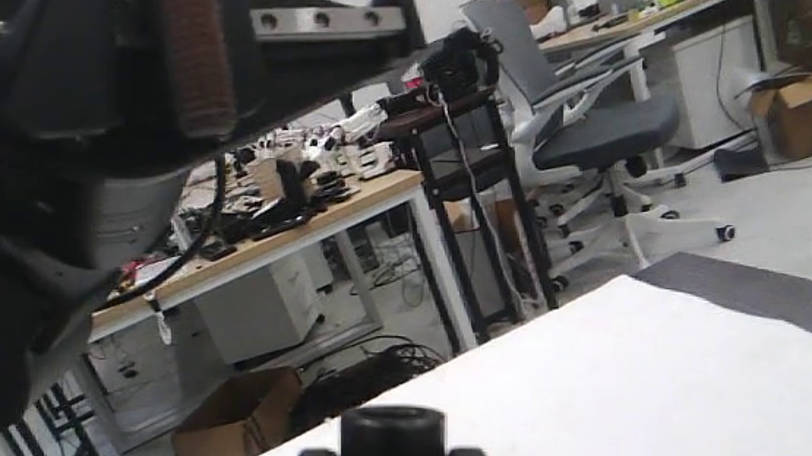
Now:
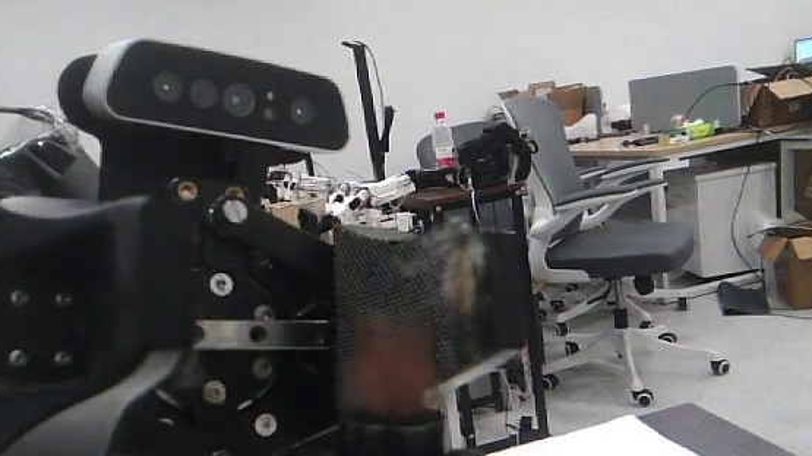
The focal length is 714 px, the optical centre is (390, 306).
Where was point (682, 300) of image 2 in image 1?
[679, 176]
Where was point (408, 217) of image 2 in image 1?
[386, 146]
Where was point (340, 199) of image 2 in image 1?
[314, 143]
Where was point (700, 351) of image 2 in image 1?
[704, 221]
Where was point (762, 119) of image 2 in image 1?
out of view
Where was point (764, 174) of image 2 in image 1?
[741, 29]
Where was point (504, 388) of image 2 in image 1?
[515, 299]
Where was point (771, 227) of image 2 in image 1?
[757, 82]
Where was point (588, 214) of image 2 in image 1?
[569, 107]
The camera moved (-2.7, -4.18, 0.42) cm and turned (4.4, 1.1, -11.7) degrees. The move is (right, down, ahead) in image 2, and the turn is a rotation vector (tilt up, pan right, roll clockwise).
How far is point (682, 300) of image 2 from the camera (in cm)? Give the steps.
Same point in image 1: (679, 176)
Lens distortion: small
With the camera's turn undone = (679, 176) rotated by (-4.4, -1.1, 11.7) degrees = (676, 291)
Shift in y = 291 - 300 = -9 px, too small to triangulate
Estimated depth: about 338.8 cm
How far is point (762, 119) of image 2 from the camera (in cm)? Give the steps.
Same point in image 1: out of view, so can't triangulate
Estimated depth: about 337.8 cm
